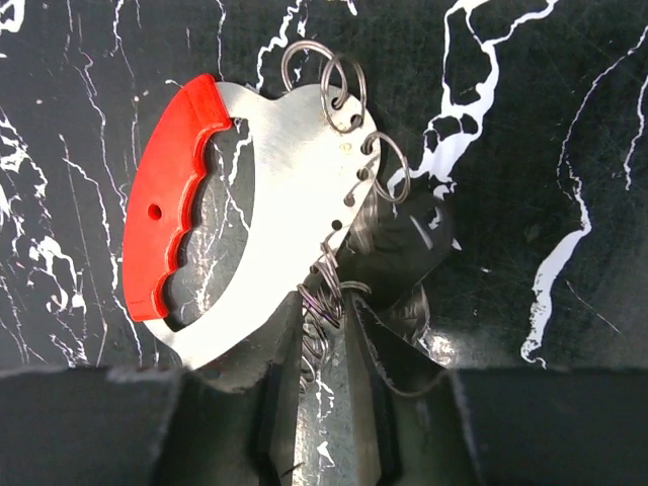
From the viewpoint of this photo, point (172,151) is 15.3 cm away.
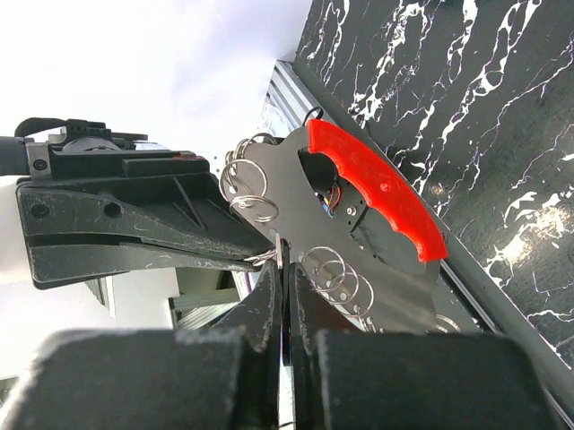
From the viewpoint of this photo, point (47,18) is 53.3 cm away.
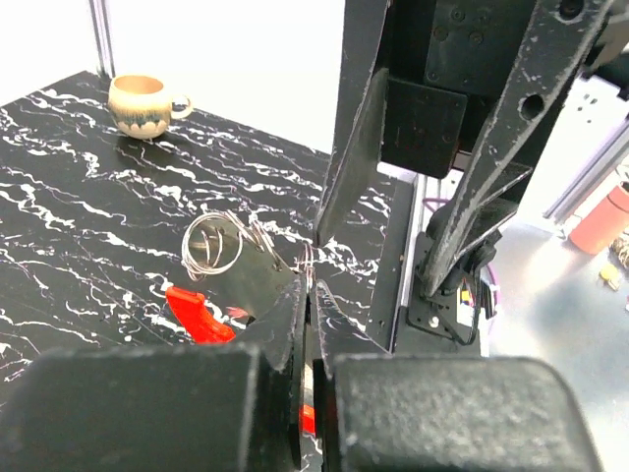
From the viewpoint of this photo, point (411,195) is 76.0 cm away.
